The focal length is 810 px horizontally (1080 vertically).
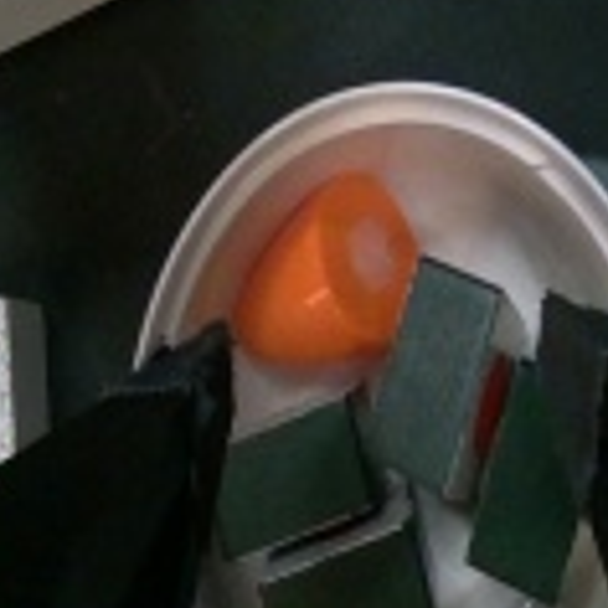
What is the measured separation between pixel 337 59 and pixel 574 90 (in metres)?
0.071

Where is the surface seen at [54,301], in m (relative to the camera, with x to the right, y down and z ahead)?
(-0.078, -0.001, 0.257)

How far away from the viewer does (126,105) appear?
257 mm

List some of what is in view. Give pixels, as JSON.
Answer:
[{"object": "white bowl", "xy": [466, 172]}]

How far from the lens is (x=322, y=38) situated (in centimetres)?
24.6

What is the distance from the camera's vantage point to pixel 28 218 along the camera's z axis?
0.261 m

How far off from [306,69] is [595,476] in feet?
0.490

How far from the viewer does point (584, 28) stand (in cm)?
23.1

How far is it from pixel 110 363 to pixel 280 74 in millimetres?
84

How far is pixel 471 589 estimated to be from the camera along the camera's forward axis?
0.220 m

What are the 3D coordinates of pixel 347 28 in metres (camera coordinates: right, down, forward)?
(0.013, -0.063, 0.245)

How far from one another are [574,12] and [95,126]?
150 mm

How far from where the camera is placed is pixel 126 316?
252mm

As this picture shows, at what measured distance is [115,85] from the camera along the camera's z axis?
0.846 feet

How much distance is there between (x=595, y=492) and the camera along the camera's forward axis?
0.124m
